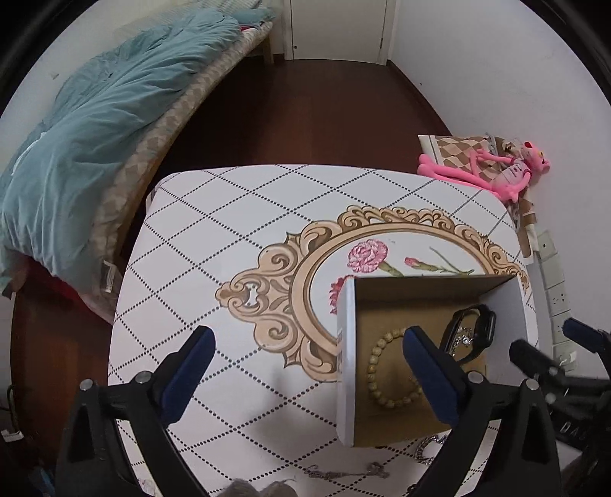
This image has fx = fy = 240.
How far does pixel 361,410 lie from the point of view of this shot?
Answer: Estimated at 18.1 cm.
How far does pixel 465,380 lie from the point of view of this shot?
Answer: Estimated at 6.2 cm.
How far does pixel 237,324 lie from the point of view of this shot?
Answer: Estimated at 21.9 cm.
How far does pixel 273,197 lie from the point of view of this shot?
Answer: Estimated at 28.2 cm.
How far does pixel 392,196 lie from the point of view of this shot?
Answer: Estimated at 28.4 cm.
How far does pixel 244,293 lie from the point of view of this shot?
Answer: Estimated at 23.2 cm.
